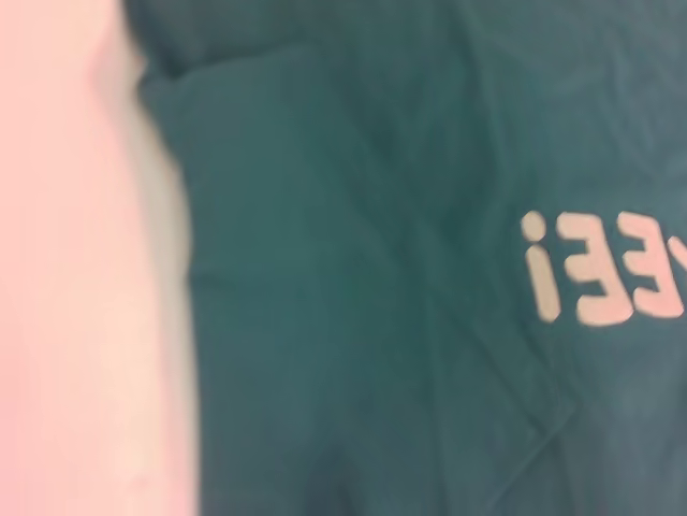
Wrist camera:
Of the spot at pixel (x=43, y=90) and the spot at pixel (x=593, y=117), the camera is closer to the spot at pixel (x=43, y=90).
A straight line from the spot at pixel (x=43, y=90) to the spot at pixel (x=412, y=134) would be 14.4 centimetres long.
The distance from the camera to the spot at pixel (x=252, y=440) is 20.8 centimetres.
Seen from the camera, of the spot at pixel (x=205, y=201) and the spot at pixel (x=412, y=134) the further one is the spot at pixel (x=412, y=134).
